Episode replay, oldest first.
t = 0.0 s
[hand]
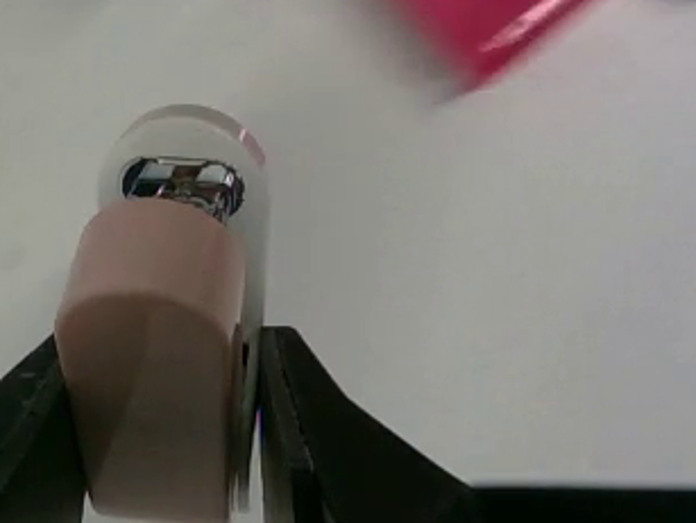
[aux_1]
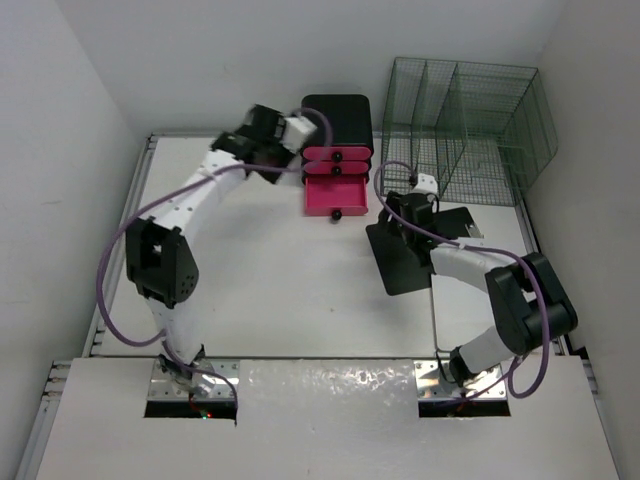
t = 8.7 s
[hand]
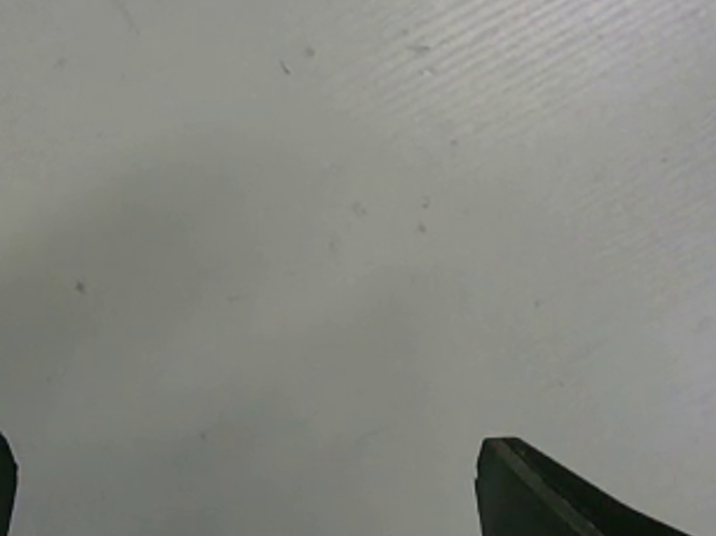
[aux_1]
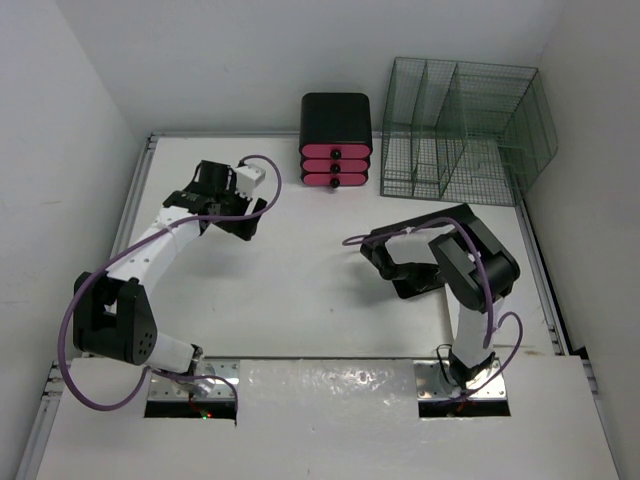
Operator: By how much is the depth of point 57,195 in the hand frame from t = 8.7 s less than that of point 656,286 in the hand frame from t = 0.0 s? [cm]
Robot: 5.9
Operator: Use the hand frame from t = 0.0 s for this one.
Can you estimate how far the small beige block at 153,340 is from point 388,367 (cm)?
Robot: 23.2
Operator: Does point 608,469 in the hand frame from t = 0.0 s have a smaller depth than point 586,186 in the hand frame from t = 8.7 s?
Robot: No
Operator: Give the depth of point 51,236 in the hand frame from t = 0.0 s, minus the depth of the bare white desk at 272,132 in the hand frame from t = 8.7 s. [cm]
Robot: 8.1
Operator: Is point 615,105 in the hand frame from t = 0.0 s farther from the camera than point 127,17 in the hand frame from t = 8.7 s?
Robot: Yes
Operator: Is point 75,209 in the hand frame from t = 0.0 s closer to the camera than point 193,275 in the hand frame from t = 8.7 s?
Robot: No
